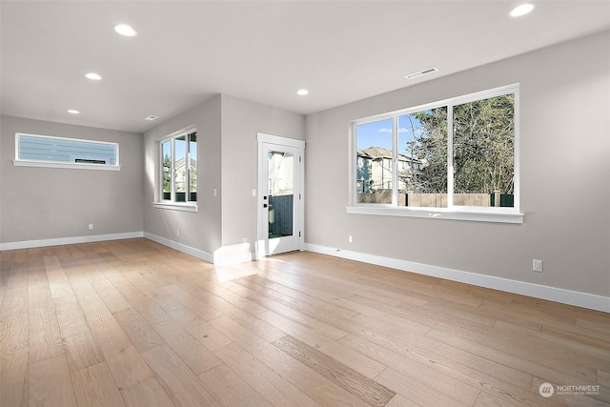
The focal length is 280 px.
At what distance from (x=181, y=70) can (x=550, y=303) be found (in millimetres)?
4984

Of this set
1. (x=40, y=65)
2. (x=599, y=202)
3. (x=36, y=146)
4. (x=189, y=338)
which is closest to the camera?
(x=189, y=338)

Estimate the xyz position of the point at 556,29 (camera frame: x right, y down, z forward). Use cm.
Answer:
(238, -165, 270)

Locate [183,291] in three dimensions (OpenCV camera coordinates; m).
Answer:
(-1.45, 1.04, 3.39)

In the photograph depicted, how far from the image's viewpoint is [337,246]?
5203 mm

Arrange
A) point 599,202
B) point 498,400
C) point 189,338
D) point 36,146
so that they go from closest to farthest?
point 498,400 < point 189,338 < point 599,202 < point 36,146

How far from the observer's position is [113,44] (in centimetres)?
296

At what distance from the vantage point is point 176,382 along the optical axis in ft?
5.71

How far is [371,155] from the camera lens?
4.85m

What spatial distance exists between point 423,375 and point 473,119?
3.19 metres

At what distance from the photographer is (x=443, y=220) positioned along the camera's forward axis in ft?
12.7

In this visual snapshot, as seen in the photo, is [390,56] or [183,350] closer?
[183,350]

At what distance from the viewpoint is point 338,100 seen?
4832mm

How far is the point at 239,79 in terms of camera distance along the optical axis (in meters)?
3.91

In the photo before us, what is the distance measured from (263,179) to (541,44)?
4.08 m

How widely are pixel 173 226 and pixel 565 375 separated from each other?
6104 mm

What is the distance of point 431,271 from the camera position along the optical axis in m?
3.96

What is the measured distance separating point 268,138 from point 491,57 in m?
3.40

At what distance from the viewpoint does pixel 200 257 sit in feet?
16.5

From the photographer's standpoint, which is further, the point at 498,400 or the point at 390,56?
the point at 390,56

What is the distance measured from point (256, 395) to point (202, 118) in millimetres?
4501

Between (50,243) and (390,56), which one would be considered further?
(50,243)

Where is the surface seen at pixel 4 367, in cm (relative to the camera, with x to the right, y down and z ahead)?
(-199, 108, 188)
